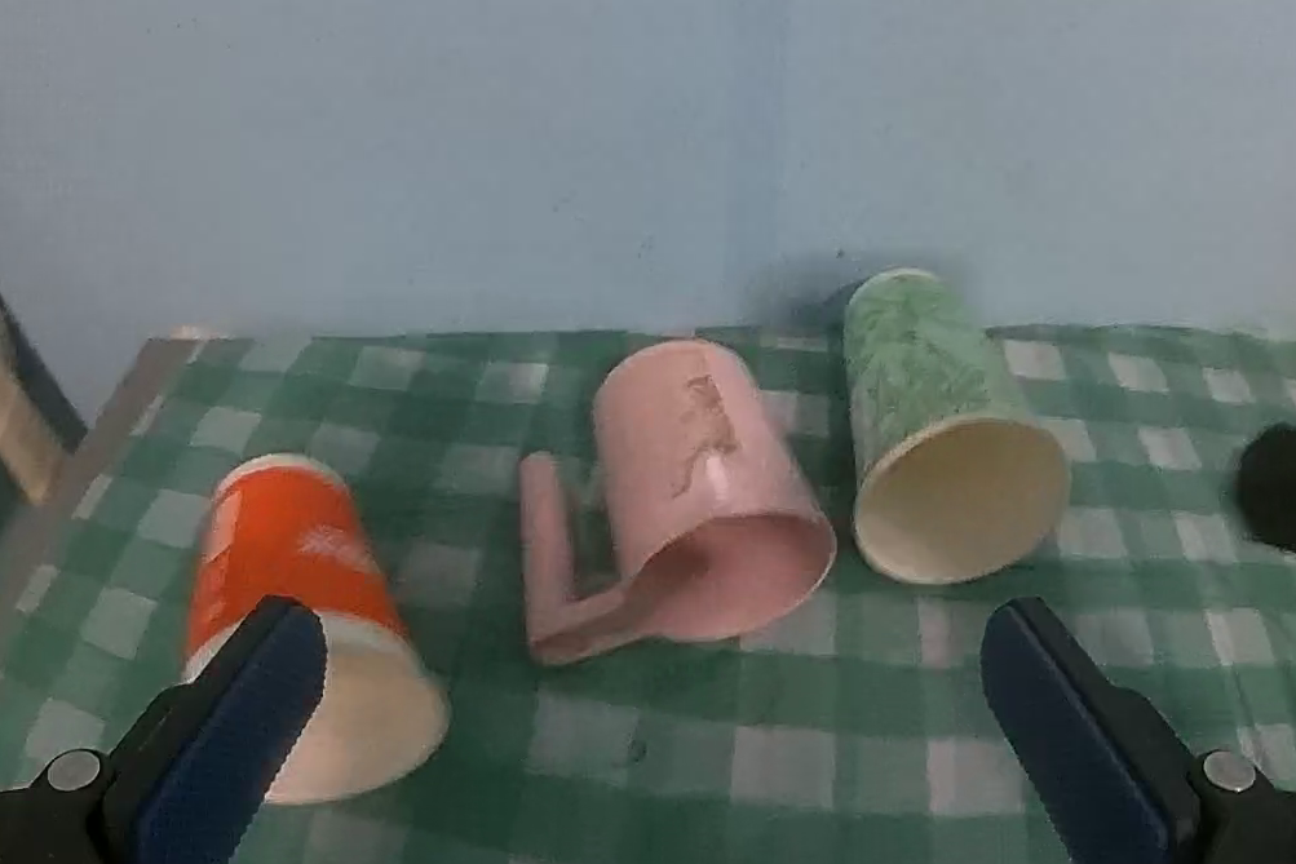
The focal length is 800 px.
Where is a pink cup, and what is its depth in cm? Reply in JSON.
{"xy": [679, 446], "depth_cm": 26.7}
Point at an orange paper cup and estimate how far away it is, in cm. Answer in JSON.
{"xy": [283, 522], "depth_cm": 24.5}
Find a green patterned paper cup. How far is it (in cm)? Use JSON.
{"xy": [959, 481], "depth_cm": 30.0}
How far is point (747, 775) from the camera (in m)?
0.244
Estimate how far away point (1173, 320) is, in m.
0.418
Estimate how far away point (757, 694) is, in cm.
26.7
